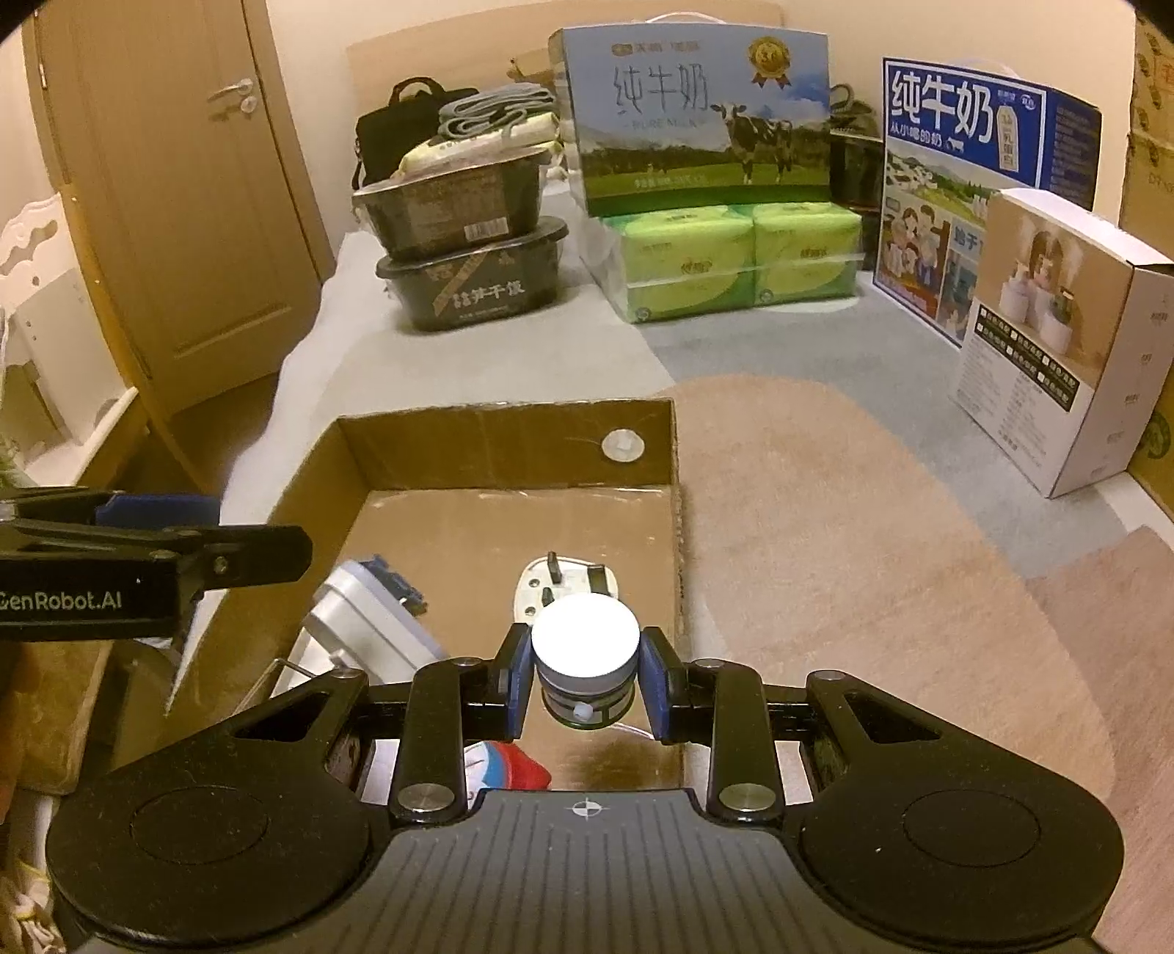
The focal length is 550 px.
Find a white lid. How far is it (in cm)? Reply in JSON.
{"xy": [585, 634], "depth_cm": 13.3}
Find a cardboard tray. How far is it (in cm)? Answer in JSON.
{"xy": [462, 494], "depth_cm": 35.0}
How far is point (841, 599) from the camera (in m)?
0.263
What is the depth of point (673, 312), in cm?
49.7
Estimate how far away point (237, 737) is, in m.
0.063
